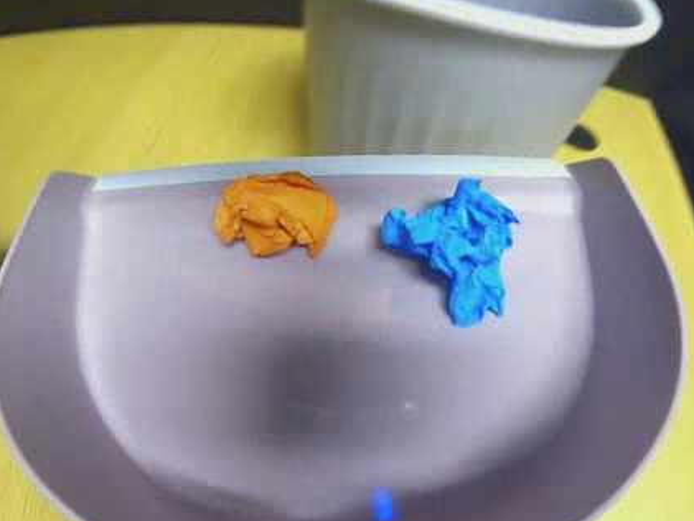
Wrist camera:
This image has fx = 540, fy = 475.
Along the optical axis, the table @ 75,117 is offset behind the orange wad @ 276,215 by 32 cm.
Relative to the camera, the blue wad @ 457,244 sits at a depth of 18 cm.
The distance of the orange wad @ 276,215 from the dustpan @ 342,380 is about 7 cm.
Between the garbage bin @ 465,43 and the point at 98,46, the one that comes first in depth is the garbage bin @ 465,43.
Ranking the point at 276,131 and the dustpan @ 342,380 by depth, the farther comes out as the point at 276,131.
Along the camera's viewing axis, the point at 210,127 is 49 cm out.
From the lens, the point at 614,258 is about 17 cm away.
